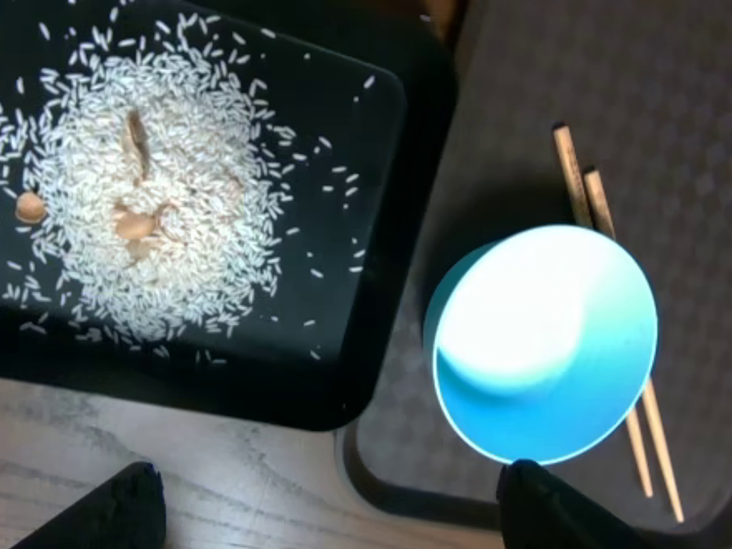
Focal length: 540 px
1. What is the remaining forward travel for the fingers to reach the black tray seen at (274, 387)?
Around 16.3 centimeters.
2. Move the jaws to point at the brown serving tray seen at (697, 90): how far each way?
Right by 21.0 centimeters and up by 4.6 centimeters.
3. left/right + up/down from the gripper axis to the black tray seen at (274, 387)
Left by 2.7 centimeters and down by 9.4 centimeters.
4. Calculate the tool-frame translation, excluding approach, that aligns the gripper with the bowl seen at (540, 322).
Right by 12.1 centimeters and down by 7.3 centimeters.
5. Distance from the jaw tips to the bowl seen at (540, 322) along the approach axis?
Around 19.7 centimeters.
